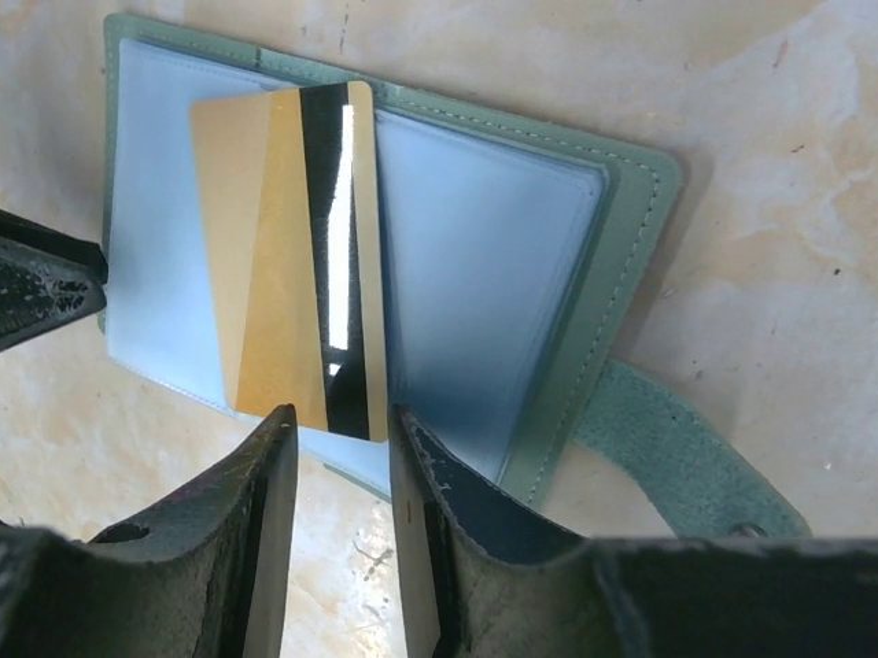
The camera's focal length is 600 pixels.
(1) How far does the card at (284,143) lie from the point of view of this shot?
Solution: approx. 13.9 cm
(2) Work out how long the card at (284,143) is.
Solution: approx. 8.2 cm
